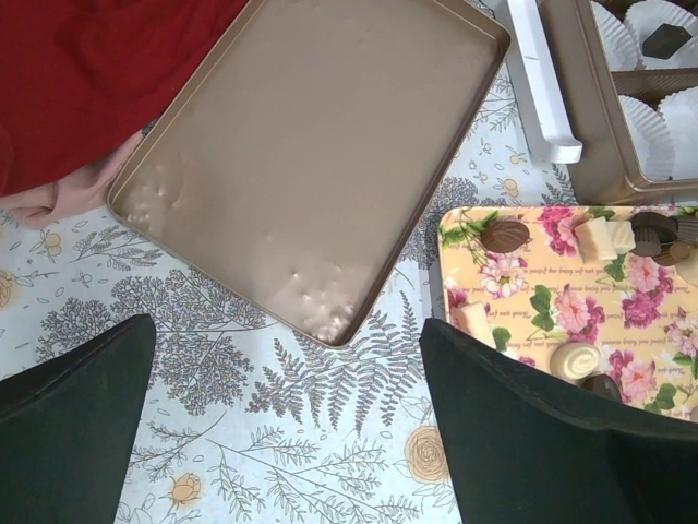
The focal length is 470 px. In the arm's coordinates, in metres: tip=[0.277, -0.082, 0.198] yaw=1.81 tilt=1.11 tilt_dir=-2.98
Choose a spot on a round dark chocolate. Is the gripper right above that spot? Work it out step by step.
Round dark chocolate: at (504, 235)
Spot straight below the gripper: (250, 354)
Offset right in the image ≈ 0.193 m
Offset up in the image ≈ 0.091 m
Image right, in the arm's axes = (cos(yaw), sin(yaw)) = (cos(1.81), sin(1.81)) = (-0.237, 0.972)
Image up, in the arm's axes = (-sin(yaw), cos(yaw)) = (-0.972, -0.237)
Move = offset right × image right + offset up × image up = 0.193 × (-0.237, 0.972) + 0.091 × (-0.972, -0.237) = (-0.134, 0.166) m
Target = tip + move = (0.277, -0.082) + (-0.134, 0.166) = (0.143, 0.084) m
Length of the move = √((-0.134)² + 0.166²) = 0.213 m
Lined up (within 0.02 m)? 0.213 ≥ 0.02, so no
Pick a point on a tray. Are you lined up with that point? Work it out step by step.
Tray: at (533, 283)
Spot straight below the gripper: (250, 354)
Offset right in the image ≈ 0.225 m
Offset up in the image ≈ 0.056 m
Image right, in the arm's axes = (cos(yaw), sin(yaw)) = (cos(1.81), sin(1.81)) = (-0.237, 0.972)
Image up, in the arm's axes = (-sin(yaw), cos(yaw)) = (-0.972, -0.237)
Move = offset right × image right + offset up × image up = 0.225 × (-0.237, 0.972) + 0.056 × (-0.972, -0.237) = (-0.108, 0.205) m
Target = tip + move = (0.277, -0.082) + (-0.108, 0.205) = (0.169, 0.123) m
Length of the move = √((-0.108)² + 0.205²) = 0.232 m
Lined up (within 0.02 m)? 0.232 ≥ 0.02, so no
